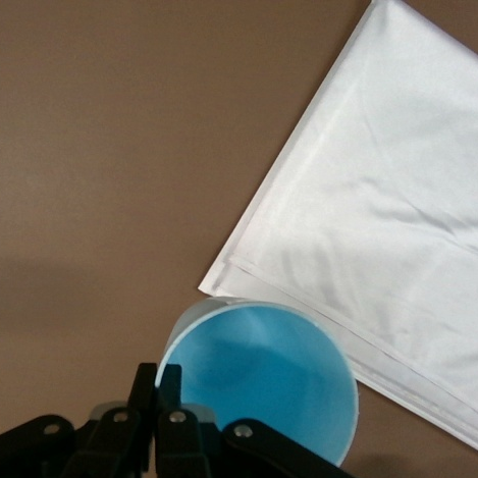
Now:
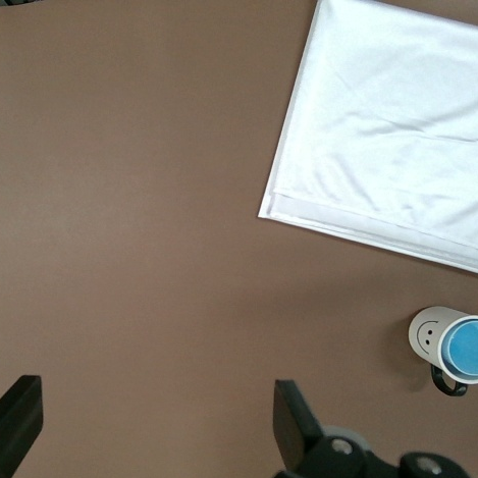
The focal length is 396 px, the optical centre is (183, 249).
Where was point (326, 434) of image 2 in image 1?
on the gripper
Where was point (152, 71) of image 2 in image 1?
[101, 25]
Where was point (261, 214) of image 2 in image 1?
[203, 287]
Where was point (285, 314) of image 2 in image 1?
hidden
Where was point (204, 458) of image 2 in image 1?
out of view
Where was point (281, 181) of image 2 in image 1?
[245, 249]
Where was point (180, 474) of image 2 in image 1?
out of view
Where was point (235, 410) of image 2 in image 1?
out of view
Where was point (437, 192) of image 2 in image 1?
[447, 320]
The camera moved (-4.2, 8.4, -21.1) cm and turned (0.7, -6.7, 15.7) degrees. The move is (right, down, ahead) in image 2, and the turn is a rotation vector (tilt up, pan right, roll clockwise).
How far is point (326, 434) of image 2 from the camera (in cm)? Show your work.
Match in image 1: it moves with the camera, so can't triangulate
Estimated depth ≈ 11.5 cm
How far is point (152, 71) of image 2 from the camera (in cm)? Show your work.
Match in image 1: (101, 25)
Lens distortion: small
Without the rotation = (101, 25) rotated by (-0.7, 6.7, -15.7) degrees = (93, 60)
Parallax in x = 93 - 152 = -59 px
Pixels from centre = 93 - 183 = -90 px
Depth = (focal length × move right - pixels from centre × move ahead) / parallax = (396 × (-4.2) - (-90) × (-21.1)) / (-59) = (-1663.2 - 1899) / (-59) = -3562.2 / (-59) = 60.4 cm
